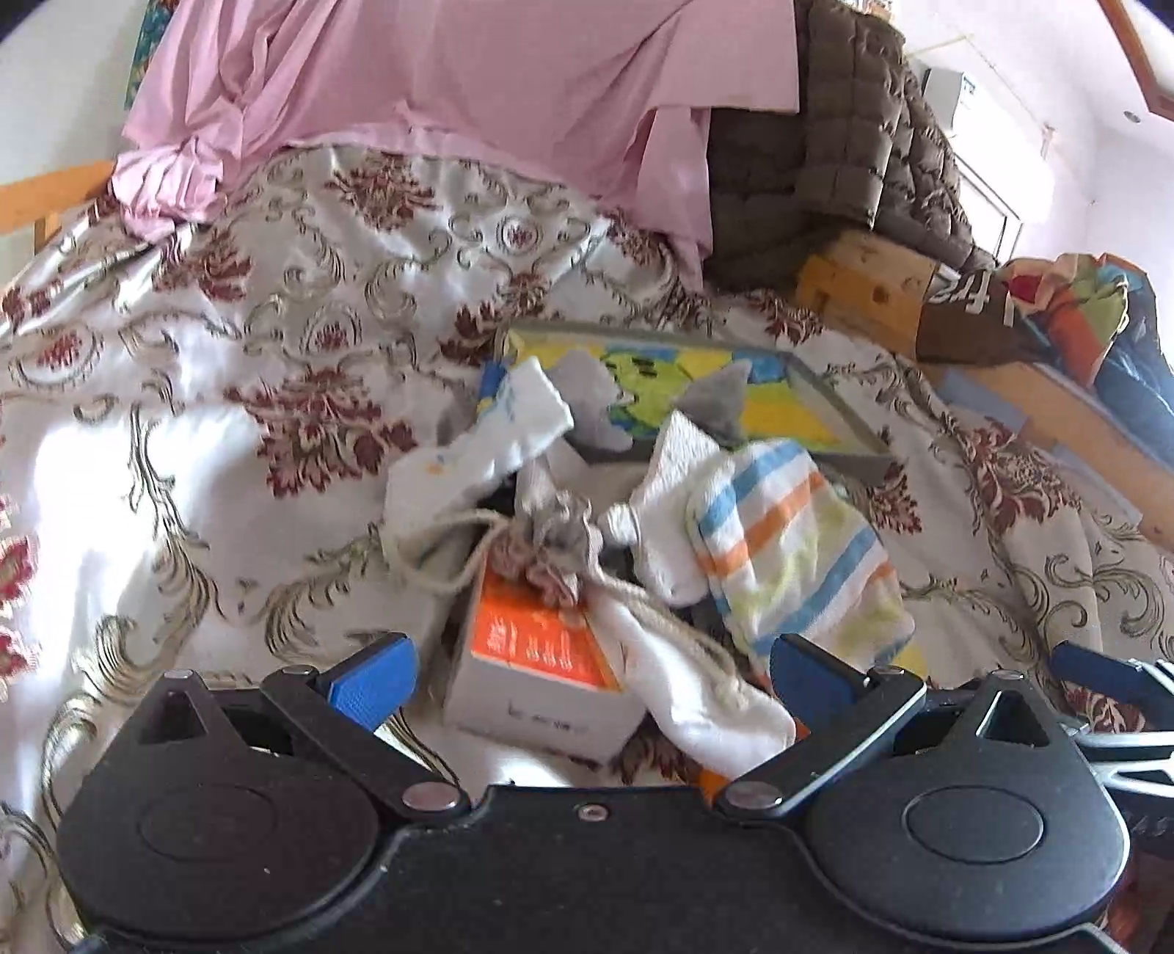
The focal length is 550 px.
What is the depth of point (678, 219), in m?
0.790
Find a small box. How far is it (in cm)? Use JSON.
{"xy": [536, 680], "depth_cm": 19.9}
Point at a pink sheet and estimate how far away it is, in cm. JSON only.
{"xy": [596, 97], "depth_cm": 89.1}
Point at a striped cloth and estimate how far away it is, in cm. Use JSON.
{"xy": [789, 558], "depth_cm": 26.1}
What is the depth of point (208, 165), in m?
0.551
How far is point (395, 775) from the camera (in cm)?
6.2
